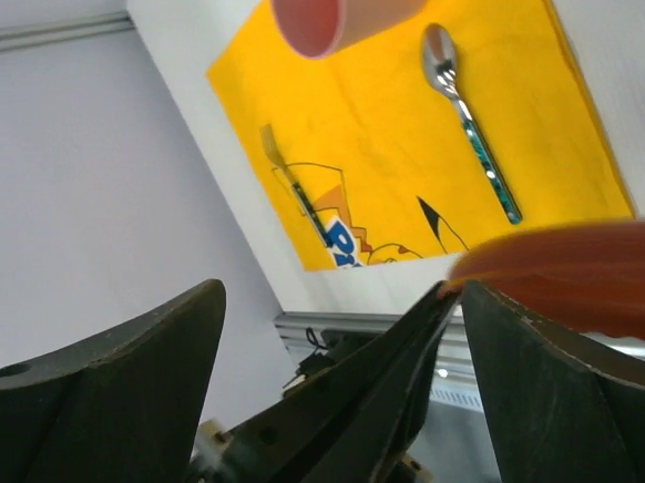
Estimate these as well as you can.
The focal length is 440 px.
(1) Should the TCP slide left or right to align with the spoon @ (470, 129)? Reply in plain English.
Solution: Right, I think.
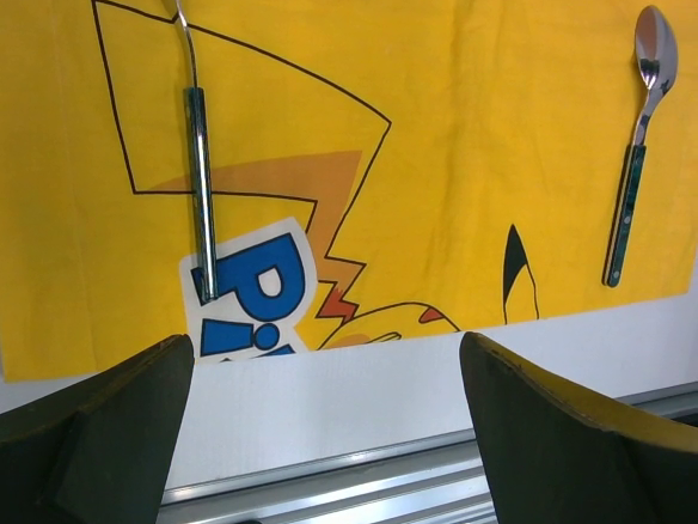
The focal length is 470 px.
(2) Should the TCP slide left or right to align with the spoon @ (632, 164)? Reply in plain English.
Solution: Right, I think.
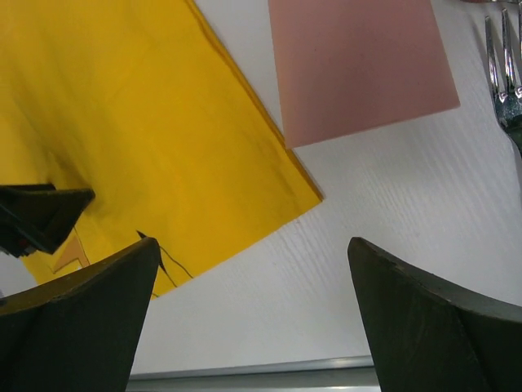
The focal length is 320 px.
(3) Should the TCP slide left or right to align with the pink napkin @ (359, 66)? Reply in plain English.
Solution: Right, I think.
